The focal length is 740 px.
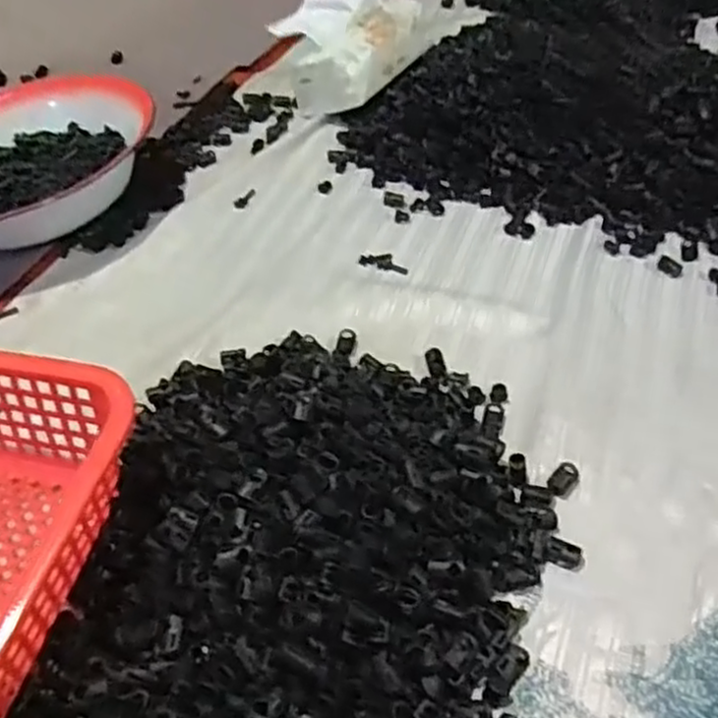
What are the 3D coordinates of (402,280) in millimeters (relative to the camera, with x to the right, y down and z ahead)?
(36, -64, 607)

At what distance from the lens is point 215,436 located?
0.45 m

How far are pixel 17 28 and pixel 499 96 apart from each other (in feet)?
2.50

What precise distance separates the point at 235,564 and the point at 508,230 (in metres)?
0.39

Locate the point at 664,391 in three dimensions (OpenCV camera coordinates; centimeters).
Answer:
(21.1, 2.3, 51.0)

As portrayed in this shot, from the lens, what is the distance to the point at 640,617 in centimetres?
39.9

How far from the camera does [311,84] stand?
2.560ft

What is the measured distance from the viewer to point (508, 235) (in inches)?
25.27

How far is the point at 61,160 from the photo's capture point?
719mm

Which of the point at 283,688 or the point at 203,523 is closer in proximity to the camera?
the point at 283,688

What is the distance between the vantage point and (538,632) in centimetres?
39.5

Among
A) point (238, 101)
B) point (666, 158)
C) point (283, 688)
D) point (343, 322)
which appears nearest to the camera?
point (283, 688)

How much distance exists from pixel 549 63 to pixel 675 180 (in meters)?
0.18

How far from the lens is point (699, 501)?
17.73 inches

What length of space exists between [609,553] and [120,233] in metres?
0.49

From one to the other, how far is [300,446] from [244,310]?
0.613ft

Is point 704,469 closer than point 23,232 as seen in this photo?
Yes

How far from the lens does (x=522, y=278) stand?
59.7 centimetres

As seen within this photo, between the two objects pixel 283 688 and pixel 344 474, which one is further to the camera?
pixel 344 474

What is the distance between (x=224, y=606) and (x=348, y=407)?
146 millimetres

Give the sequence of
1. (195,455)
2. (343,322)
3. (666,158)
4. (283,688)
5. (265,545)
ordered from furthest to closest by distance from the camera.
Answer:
1. (666,158)
2. (343,322)
3. (195,455)
4. (265,545)
5. (283,688)

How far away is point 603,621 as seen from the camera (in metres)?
0.40

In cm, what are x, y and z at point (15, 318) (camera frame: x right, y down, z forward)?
(-28.0, -3.3, 60.2)
